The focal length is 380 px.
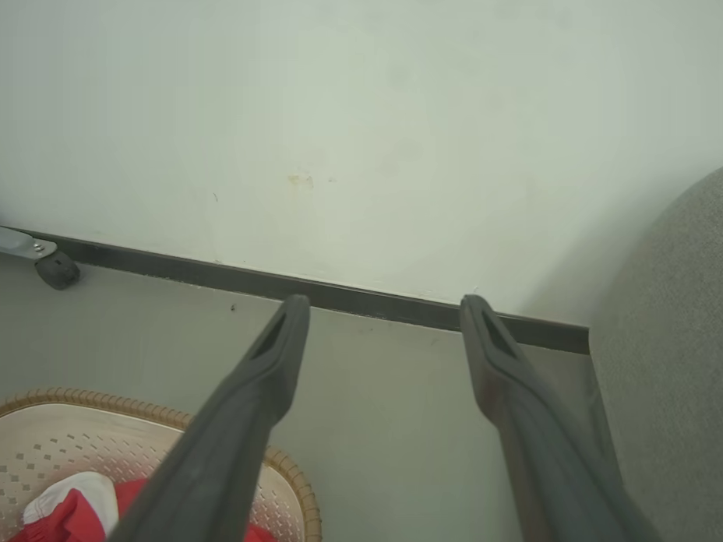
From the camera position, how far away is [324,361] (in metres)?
0.50

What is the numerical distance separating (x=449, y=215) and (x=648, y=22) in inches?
9.24

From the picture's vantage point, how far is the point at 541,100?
33.8cm

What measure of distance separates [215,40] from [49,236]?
0.49 m

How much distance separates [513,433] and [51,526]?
0.40 metres

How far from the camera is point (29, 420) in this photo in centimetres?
31.0

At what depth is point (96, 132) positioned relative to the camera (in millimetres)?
524

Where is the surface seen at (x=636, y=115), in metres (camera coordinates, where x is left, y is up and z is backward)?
(-0.239, 0.137, -0.317)

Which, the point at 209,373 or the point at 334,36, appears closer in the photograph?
the point at 334,36

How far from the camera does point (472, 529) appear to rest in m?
0.33

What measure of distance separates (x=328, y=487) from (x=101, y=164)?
0.51 meters

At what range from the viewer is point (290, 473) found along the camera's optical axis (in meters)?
0.25

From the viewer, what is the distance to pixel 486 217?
1.373 ft

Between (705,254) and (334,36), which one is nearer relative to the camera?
(705,254)

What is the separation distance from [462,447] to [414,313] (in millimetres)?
192

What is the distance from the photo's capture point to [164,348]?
20.92 inches

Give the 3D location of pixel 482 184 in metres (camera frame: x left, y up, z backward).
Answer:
(-0.128, 0.090, -0.399)

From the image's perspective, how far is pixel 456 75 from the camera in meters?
0.35

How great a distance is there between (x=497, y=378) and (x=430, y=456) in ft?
1.20

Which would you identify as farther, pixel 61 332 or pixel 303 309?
pixel 61 332

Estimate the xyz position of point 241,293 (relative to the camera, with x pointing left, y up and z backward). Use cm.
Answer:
(18.3, -3.6, -61.1)

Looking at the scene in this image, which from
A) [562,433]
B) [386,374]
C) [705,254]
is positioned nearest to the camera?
[562,433]

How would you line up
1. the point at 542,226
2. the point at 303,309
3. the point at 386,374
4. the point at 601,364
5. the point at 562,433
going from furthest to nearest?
the point at 386,374 > the point at 542,226 > the point at 601,364 > the point at 303,309 > the point at 562,433
